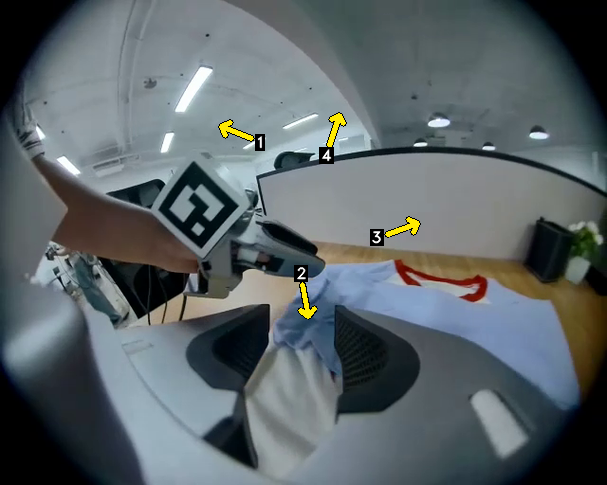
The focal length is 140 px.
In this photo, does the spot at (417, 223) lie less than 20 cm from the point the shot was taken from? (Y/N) N.
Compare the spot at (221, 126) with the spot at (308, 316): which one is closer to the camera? The spot at (308, 316).
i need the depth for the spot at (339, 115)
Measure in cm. About 364.5 cm.
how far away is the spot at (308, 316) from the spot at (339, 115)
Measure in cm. About 539.7 cm.
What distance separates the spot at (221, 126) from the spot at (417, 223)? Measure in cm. About 581.1 cm.
